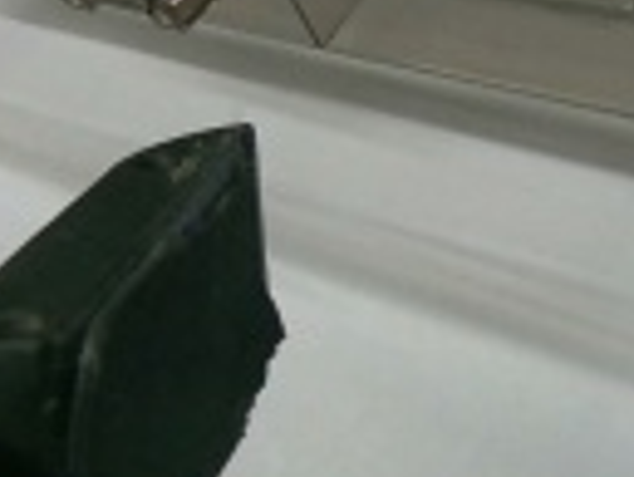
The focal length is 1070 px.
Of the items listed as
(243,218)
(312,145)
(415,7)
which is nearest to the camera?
(243,218)

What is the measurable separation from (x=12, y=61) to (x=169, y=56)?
0.154 feet

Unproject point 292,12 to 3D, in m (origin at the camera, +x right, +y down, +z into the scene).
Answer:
(-0.004, -0.041, 0.199)

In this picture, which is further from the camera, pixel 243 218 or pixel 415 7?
pixel 415 7

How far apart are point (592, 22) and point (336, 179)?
0.292ft

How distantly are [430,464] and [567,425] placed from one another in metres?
0.02

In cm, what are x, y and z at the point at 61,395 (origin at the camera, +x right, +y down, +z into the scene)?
(-1.4, 0.9, 6.9)

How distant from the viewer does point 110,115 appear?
0.27m

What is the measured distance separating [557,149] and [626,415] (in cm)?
6.2

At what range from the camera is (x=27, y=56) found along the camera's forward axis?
29.8 cm

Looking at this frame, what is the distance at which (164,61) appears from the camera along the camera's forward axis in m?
0.28

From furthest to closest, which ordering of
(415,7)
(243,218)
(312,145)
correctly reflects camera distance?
(312,145) > (415,7) > (243,218)

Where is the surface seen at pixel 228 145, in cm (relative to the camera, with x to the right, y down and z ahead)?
(-0.7, -0.8, 9.3)

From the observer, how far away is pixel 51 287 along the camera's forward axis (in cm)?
7.5

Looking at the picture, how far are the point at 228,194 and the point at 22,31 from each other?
0.23 m

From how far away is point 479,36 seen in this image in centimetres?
17.1

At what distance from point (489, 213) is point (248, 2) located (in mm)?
61

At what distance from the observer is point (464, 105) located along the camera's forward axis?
23.0 centimetres

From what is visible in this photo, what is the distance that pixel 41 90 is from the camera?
0.29 m

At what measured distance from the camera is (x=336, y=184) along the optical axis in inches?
9.03

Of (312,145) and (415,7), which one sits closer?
(415,7)

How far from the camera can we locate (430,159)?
8.82 inches
